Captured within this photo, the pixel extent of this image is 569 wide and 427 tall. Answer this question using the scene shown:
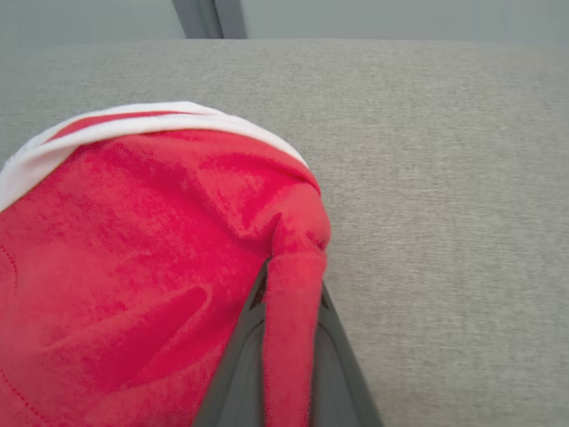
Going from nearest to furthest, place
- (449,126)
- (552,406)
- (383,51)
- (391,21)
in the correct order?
(552,406) < (449,126) < (383,51) < (391,21)

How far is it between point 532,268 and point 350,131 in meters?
0.120

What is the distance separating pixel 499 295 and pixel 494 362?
31 millimetres

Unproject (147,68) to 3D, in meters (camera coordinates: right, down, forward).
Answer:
(-0.105, -0.110, 0.229)

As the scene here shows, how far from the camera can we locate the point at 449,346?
0.126 metres

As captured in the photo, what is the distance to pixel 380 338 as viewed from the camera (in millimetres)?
129

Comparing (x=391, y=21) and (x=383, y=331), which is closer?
(x=383, y=331)

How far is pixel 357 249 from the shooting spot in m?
0.148

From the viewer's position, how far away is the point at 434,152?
6.80 inches

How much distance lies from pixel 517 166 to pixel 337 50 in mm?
143

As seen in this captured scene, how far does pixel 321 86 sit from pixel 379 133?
54 mm

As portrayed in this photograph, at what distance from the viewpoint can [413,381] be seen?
0.397 feet

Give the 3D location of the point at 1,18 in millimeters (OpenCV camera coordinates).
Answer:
(-527, -364, 537)

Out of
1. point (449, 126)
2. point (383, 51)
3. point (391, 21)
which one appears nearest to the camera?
point (449, 126)

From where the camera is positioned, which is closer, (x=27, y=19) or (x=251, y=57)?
(x=251, y=57)

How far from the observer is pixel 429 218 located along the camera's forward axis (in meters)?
0.154

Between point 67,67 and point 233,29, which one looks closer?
point 67,67

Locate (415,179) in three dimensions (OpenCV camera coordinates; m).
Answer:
(0.073, -0.019, 0.165)

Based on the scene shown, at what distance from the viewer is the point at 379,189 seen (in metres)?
0.163

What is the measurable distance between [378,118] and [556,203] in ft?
0.352

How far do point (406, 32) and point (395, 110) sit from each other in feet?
1.434

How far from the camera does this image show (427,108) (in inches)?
7.41

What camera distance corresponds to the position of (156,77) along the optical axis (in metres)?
0.221
